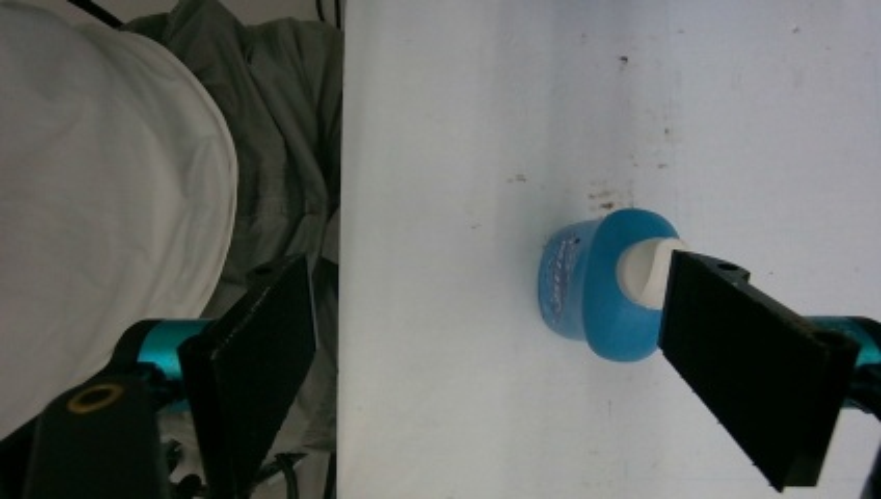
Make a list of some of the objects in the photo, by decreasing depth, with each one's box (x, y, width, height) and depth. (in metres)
1. dark grey cloth: [125, 0, 218, 451]; 0.428 m
2. blue plastic bottle: [538, 208, 139, 154]; 0.248 m

